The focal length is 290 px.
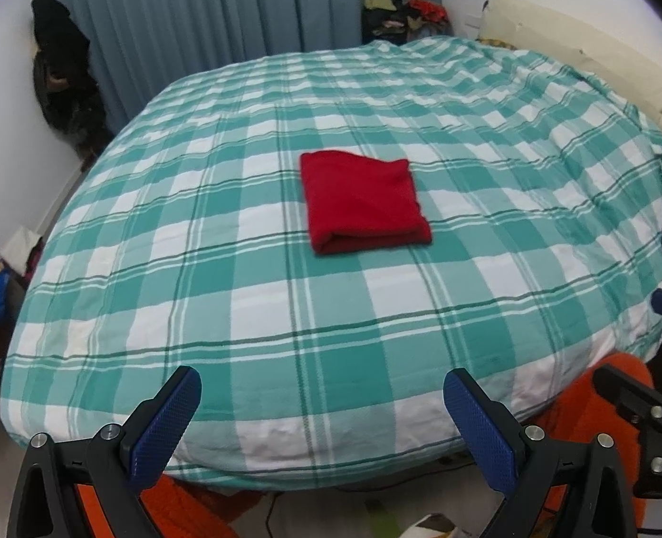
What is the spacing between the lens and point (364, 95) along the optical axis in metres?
0.80

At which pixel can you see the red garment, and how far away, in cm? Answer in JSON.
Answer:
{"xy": [365, 206], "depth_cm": 42.4}

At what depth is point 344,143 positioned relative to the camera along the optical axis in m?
0.58

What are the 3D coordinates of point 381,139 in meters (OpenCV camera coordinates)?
(0.112, -0.285, 0.597)

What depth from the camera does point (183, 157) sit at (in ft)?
1.96

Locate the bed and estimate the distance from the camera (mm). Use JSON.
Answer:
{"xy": [277, 313], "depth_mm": 331}

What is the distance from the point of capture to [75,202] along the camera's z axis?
1.797 ft

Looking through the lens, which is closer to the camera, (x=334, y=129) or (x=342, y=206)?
(x=342, y=206)

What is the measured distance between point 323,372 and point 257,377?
0.229 ft

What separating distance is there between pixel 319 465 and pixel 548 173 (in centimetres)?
73.4

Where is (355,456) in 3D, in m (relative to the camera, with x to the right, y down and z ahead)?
(0.026, 0.186, 0.248)

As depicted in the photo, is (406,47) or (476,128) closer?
(476,128)

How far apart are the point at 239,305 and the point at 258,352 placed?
2.65 inches

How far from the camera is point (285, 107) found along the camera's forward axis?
2.390 ft

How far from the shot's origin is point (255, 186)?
19.52 inches

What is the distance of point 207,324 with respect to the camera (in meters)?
0.32

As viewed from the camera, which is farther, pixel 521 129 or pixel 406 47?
pixel 406 47

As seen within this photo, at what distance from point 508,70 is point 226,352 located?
1.27 meters

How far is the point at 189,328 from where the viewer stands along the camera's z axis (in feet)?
1.04
